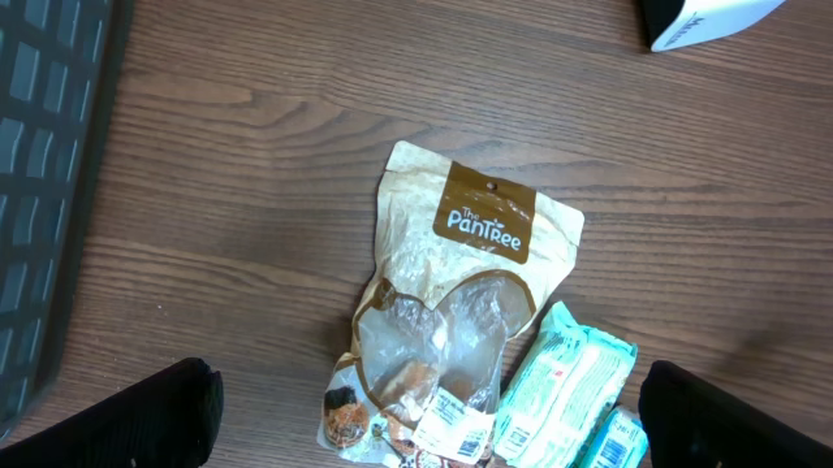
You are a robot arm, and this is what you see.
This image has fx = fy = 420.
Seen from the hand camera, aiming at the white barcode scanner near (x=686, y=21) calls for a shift up.
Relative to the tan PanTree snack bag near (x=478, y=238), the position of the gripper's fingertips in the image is lower.
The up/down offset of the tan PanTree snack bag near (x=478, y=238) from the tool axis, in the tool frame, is 0.056 meters down.
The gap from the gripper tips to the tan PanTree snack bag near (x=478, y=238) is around 0.197 meters.
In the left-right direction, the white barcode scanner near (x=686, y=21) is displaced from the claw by 0.185 meters right.
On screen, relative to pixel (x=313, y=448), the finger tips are higher.
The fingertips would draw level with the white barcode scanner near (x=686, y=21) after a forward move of 0.254 meters.
